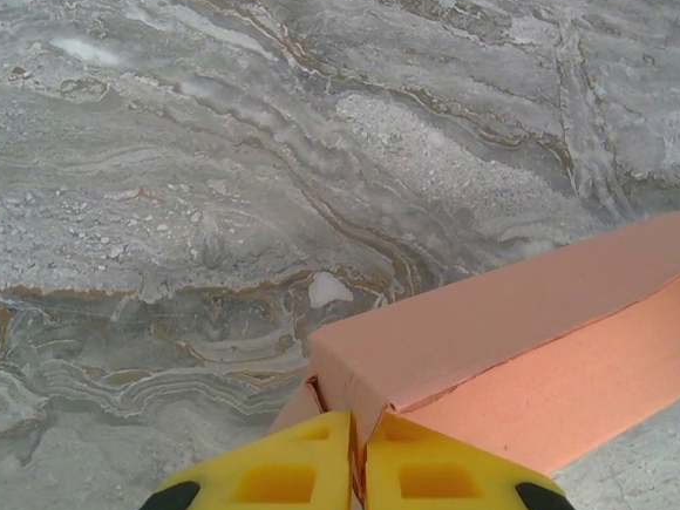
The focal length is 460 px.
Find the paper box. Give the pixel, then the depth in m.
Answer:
(521, 323), 0.103 m

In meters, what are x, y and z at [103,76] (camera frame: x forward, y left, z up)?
(0.242, 0.123, 0.093)

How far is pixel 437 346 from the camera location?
96mm

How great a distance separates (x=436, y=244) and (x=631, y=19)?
1.135 ft

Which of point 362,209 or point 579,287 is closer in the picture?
point 579,287

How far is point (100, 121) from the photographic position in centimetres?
23.1

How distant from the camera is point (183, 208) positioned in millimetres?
223

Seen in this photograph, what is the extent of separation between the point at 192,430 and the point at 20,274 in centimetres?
9.6

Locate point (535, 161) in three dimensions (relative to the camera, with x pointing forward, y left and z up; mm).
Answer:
(302, -129, 62)

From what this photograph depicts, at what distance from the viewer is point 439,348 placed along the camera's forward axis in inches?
3.75

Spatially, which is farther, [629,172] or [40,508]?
[629,172]

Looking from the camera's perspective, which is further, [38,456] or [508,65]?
[508,65]

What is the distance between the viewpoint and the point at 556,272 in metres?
0.13

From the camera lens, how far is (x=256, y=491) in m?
0.07

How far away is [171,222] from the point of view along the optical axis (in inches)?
8.57

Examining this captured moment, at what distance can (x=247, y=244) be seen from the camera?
0.22 meters

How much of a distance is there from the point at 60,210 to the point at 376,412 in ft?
0.61

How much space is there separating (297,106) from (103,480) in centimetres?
20.6
